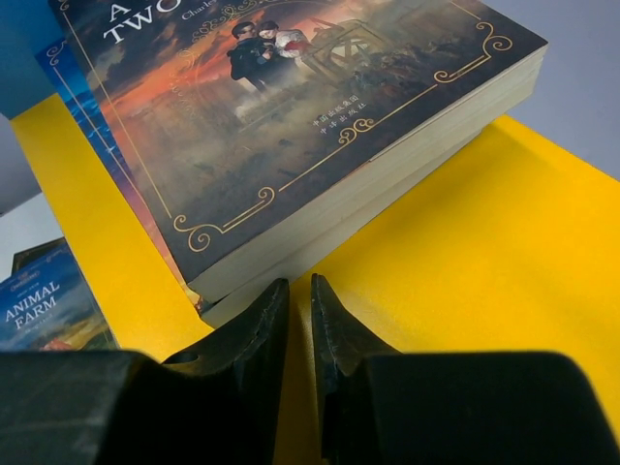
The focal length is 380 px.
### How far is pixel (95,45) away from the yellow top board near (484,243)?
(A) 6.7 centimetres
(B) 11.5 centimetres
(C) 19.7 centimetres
(C) 19.7 centimetres

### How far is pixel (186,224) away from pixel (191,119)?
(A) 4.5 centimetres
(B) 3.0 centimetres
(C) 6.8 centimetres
(A) 4.5 centimetres

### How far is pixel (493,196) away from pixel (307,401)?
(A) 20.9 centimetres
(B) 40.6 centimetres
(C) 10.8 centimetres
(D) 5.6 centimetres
(C) 10.8 centimetres

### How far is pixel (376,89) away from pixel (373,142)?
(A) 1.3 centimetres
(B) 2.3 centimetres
(B) 2.3 centimetres

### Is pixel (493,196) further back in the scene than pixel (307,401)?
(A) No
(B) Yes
(B) Yes

